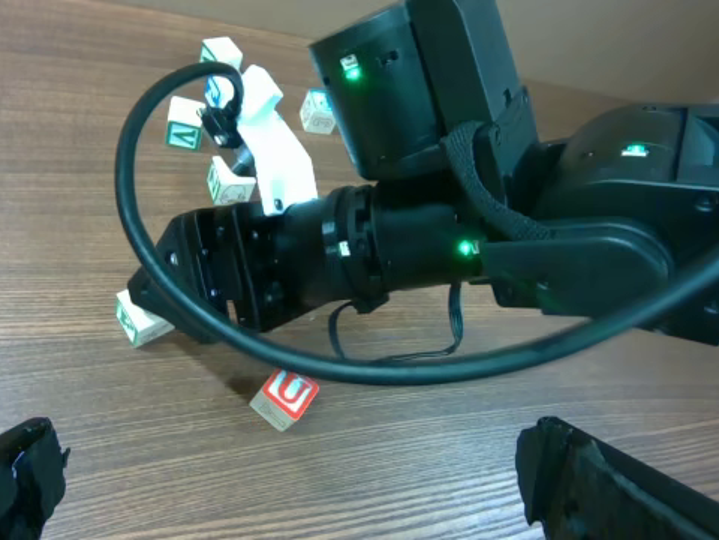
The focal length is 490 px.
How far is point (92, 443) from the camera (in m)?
0.28
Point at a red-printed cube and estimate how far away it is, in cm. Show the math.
Position in the image: (286, 398)
Opposite edges: (265, 381), (303, 411)
Size in the image = sqrt((303 - 265)^2 + (411 - 381)^2) = 48 px
Real size ≈ 3.0 cm
Distance = focal length * real size / size in the image = 490 * 3.0 / 48 = 30.6 cm
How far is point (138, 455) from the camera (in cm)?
28.9
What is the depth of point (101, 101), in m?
0.42
